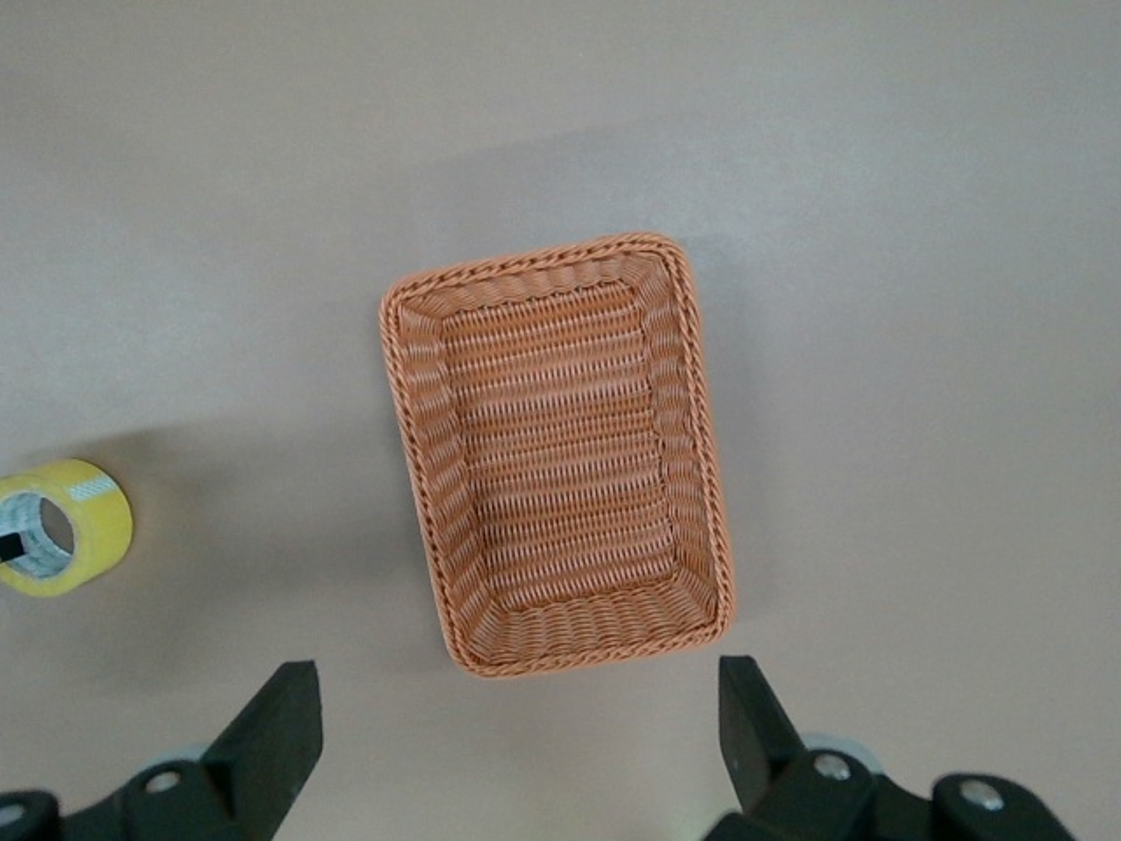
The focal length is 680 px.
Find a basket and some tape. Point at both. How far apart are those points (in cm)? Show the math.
Basket: pixel (550, 393), depth ≈ 59.1 cm
Tape: pixel (41, 568), depth ≈ 58.1 cm
Gap in the image plane ≈ 46.6 cm
Depth gap = 59.1 - 58.1 = 1.0 cm
Distance = √(gap in the image plane² + depth gap²) = √(46.6² + 1.0²) = 46.6 cm
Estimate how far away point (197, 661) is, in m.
0.64
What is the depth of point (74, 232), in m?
0.58
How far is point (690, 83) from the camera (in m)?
0.55
